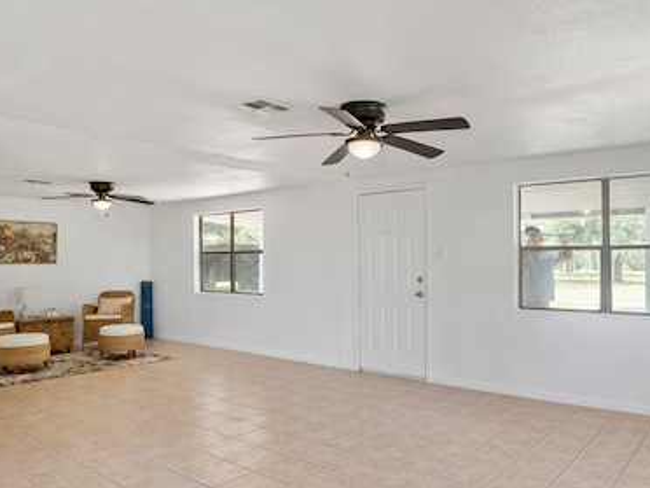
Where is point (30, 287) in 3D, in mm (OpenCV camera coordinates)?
(-4348, 677, 8497)

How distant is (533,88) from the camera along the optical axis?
3051 mm

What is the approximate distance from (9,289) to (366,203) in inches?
222

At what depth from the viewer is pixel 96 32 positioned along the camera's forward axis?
97.2 inches

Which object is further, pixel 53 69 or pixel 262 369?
pixel 262 369

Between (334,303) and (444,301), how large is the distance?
161cm

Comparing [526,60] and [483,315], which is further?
[483,315]

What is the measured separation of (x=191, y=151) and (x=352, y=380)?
2958 mm

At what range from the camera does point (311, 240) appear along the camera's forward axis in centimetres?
708

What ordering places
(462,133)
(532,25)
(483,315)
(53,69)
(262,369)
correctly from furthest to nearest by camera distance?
(262,369) > (483,315) > (462,133) > (53,69) > (532,25)

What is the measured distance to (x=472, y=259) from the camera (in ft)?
17.9

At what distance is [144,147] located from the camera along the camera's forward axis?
4.84 m

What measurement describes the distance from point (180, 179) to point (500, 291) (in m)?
3.91

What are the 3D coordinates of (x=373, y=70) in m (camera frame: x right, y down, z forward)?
(0.26, -0.89, 2.83)

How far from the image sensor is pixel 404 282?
6079 millimetres

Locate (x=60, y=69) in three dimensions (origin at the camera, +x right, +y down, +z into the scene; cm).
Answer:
(-133, -88, 295)

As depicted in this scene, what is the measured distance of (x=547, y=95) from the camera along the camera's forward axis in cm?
316

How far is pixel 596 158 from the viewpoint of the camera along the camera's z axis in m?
4.68

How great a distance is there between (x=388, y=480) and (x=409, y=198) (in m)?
3.49

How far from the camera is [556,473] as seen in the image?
10.6ft

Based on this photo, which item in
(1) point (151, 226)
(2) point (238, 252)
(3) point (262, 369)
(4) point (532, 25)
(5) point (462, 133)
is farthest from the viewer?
(1) point (151, 226)

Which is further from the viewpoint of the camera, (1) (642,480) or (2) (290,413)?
(2) (290,413)

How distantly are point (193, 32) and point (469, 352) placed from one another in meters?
4.19
